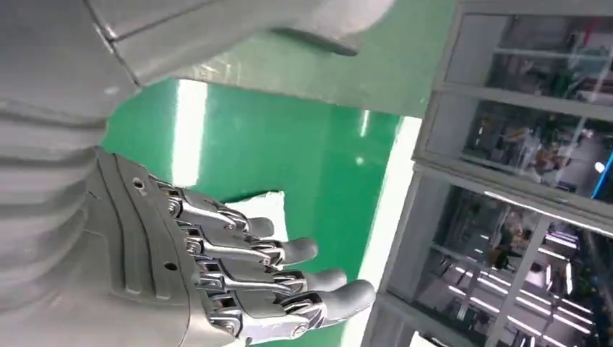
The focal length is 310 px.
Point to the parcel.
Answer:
(264, 206)

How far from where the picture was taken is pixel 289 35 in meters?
0.313

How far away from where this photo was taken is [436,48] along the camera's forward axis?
0.596m
